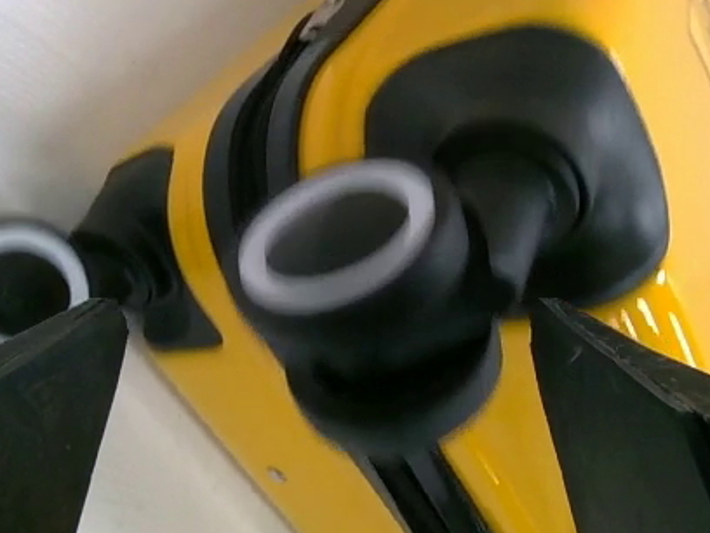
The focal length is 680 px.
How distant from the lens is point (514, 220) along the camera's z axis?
15.9 cm

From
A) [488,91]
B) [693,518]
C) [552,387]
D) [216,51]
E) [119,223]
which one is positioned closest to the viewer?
[693,518]

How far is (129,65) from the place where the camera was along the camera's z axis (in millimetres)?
340

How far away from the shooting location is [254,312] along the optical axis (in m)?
0.15

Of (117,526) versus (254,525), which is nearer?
(117,526)

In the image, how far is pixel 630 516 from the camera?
10.0 centimetres

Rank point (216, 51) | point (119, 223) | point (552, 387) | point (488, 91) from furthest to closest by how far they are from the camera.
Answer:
point (216, 51) → point (119, 223) → point (488, 91) → point (552, 387)

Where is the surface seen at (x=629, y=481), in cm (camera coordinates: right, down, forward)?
(4.0, 3.1, 10.1)

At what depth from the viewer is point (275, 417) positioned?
0.31 meters

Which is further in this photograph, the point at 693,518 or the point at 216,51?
the point at 216,51

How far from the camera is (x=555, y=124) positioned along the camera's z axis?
0.17 meters

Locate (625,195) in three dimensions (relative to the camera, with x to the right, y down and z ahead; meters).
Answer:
(0.071, -0.019, 0.178)

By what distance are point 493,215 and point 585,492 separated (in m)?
0.07

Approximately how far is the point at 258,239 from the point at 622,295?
0.10 meters

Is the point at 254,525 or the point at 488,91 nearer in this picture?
the point at 488,91

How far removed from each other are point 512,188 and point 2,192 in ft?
0.71

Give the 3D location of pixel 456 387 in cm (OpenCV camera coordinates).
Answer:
(2.3, 2.7, 15.3)

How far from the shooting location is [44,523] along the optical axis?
0.374 feet

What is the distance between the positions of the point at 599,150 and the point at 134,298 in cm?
17.6

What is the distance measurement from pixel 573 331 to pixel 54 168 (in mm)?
250

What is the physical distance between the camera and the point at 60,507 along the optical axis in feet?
0.39

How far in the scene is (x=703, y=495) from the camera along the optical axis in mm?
79

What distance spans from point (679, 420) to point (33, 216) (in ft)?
0.89
